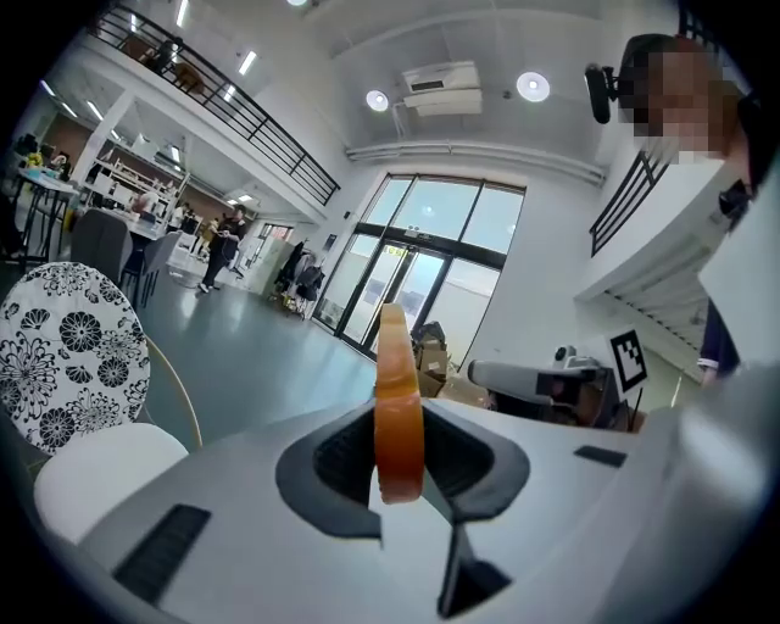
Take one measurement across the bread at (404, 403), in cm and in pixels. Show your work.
Actual size ≈ 2.3 cm
Edge pixels: (375, 403), (421, 403)
Size in pixels = 421 - 375 = 46 px
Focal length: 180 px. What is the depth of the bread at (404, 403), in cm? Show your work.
Depth = focal length * actual size / size in pixels = 180 * 2.3 / 46 = 9.0 cm
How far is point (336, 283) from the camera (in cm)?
395.3
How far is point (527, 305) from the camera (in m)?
2.349
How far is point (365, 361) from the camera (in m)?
3.174
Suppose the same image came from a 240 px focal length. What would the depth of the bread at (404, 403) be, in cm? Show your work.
Depth = focal length * actual size / size in pixels = 240 * 2.3 / 46 = 12.0 cm
